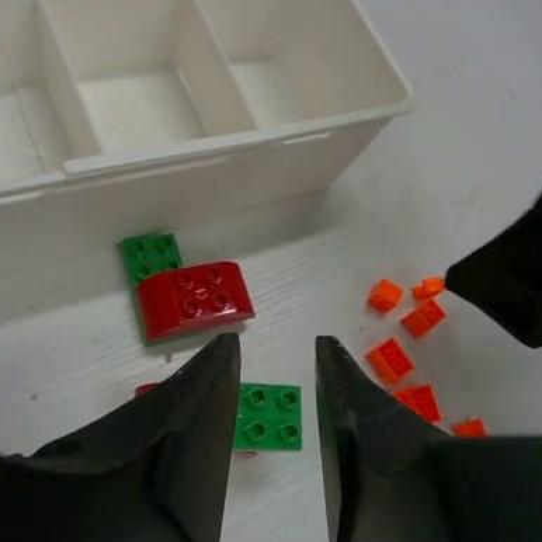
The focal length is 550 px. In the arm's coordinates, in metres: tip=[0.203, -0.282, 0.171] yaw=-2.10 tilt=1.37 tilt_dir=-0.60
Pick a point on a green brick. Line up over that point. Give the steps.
Green brick: at (149, 254)
Spot straight below the gripper: (197, 454)
Gap right in the picture ~ -0.038 m
Gap up in the picture ~ 0.109 m
Picture right, in the arm's axes = (cos(yaw), sin(yaw)) = (cos(-2.10), sin(-2.10)) = (-0.505, -0.863)
Picture up, in the arm's axes = (-sin(yaw), cos(yaw)) = (0.863, -0.505)
Move = gap right * picture right + gap up * picture up = -0.038 * (-0.505, -0.863) + 0.109 * (0.863, -0.505) = (0.113, -0.022) m
New position = tip + move = (0.203, -0.282) + (0.113, -0.022) = (0.316, -0.304) m
Length of the move = sqrt(0.113**2 + (-0.022)**2) = 0.115 m
Already lined up (within 0.02 m)? 0.115 >= 0.02, so no
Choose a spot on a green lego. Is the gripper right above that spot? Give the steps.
Green lego: at (270, 426)
Spot straight below the gripper: (197, 454)
Gap right in the picture ~ 0.027 m
Gap up in the picture ~ 0.007 m
Picture right, in the arm's axes = (cos(yaw), sin(yaw)) = (cos(-2.10), sin(-2.10)) = (-0.505, -0.863)
Picture up, in the arm's axes = (-sin(yaw), cos(yaw)) = (0.863, -0.505)
Move = gap right * picture right + gap up * picture up = 0.027 * (-0.505, -0.863) + 0.007 * (0.863, -0.505) = (-0.008, -0.027) m
New position = tip + move = (0.203, -0.282) + (-0.008, -0.027) = (0.195, -0.309) m
Length of the move = sqrt((-0.008)**2 + (-0.027)**2) = 0.028 m
Lined up (within 0.02 m)? 0.028 >= 0.02, so no
